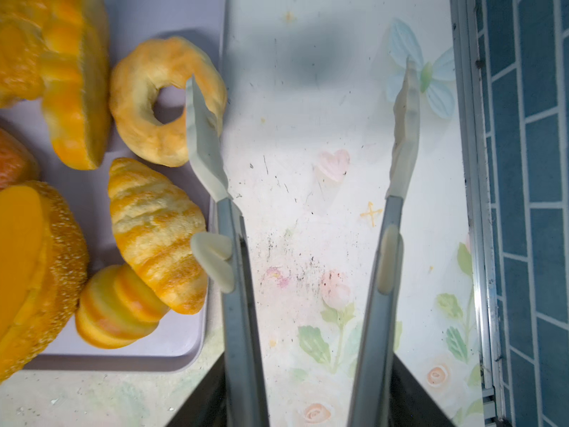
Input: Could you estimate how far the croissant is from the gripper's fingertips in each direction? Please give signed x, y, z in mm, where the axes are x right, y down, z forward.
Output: (-116, -46, 96)
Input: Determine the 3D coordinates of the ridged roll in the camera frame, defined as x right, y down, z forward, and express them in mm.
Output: (-157, 70, 199)
